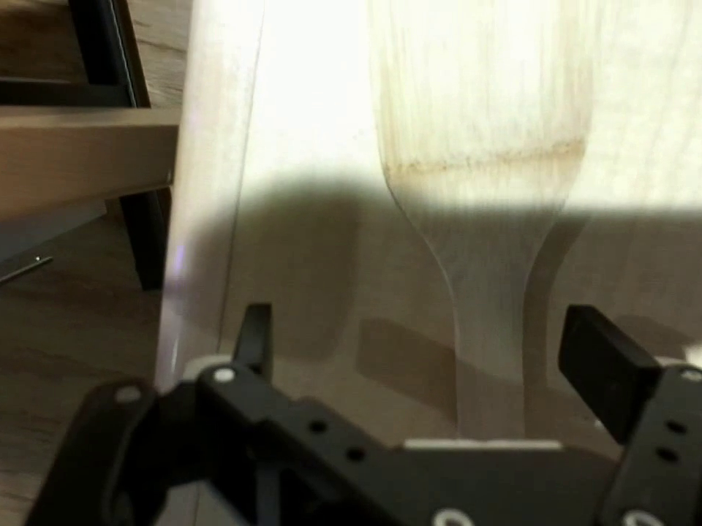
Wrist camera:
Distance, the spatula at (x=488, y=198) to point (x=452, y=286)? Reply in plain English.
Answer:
Measured point to point, the spatula at (x=488, y=198) and point (x=452, y=286) are 3.0 cm apart.
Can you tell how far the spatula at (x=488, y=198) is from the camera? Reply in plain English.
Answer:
Measured from the camera, the spatula at (x=488, y=198) is 16.6 cm away.
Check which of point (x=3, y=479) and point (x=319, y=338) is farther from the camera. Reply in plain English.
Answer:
Measured from the camera, the farther of point (x=3, y=479) and point (x=319, y=338) is point (x=3, y=479).
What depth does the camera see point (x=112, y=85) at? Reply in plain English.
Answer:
Point (x=112, y=85) has a depth from the camera of 84.9 cm.
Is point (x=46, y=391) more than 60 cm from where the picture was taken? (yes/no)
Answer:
yes
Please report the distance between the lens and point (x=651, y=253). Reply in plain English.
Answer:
From the viewpoint of this photo, point (x=651, y=253) is 17.5 cm away.
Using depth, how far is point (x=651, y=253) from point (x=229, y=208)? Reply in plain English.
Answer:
The distance separating point (x=651, y=253) and point (x=229, y=208) is roughly 13.3 cm.
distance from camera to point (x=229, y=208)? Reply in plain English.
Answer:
The scene depth at point (x=229, y=208) is 17.1 cm.
